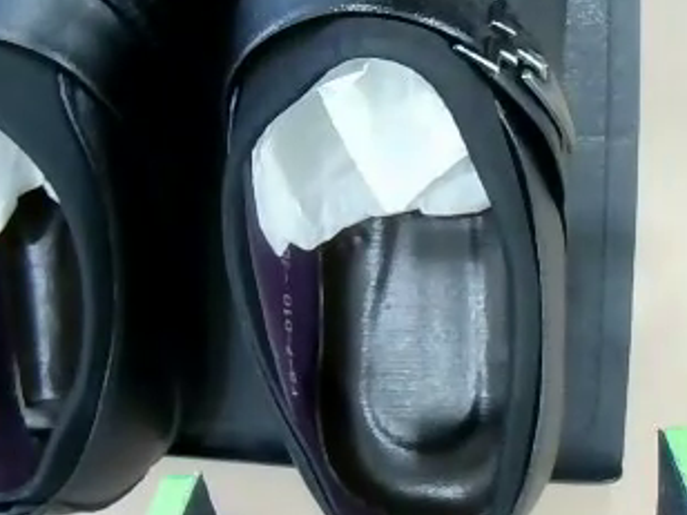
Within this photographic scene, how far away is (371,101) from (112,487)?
137 millimetres

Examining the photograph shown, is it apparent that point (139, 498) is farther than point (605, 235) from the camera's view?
Yes

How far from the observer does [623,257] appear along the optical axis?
0.777 feet

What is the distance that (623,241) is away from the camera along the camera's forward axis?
0.776 feet

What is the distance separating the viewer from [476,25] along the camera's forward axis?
0.16m

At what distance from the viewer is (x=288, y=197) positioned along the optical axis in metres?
0.19

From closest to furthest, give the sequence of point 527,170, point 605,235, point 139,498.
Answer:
point 527,170 → point 605,235 → point 139,498

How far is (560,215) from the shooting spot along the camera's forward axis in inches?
7.10

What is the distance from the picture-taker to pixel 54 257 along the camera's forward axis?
0.24 metres

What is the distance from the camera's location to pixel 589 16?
229mm

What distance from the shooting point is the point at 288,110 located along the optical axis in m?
0.17

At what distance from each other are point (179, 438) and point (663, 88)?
0.775 ft

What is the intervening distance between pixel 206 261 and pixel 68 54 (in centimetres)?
10.0

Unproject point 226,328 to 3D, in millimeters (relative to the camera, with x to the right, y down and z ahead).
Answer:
(-39, 24, 268)

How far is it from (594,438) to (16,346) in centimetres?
18.4

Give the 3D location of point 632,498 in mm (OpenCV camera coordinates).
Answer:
(114, 97, 299)

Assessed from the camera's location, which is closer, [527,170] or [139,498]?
[527,170]

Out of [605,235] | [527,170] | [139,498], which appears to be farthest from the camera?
[139,498]

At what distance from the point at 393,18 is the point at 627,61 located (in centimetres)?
10.9

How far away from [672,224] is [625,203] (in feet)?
0.29

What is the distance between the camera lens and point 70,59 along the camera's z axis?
0.18 m

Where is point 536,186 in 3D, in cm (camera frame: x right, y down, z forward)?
(4.0, -1.5, 16.4)
